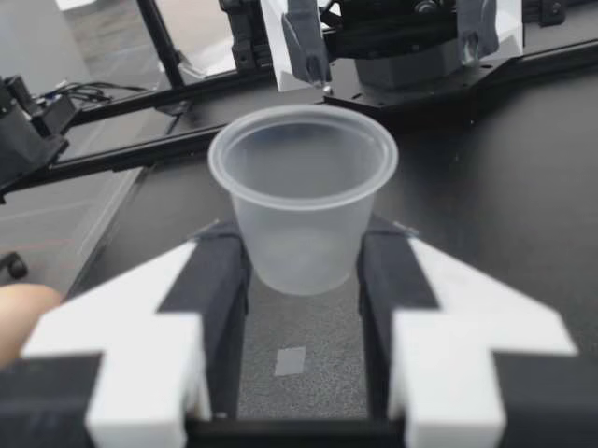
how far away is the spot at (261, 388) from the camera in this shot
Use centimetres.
Somewhere near 35 cm.

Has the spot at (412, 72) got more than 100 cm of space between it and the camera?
No

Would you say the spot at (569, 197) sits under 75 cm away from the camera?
Yes

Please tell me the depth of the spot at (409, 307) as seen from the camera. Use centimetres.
Somewhere near 7 cm.

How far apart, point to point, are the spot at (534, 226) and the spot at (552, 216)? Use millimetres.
Just about 15 mm.

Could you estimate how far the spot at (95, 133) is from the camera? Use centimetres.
It's roughly 86 cm from the lens.

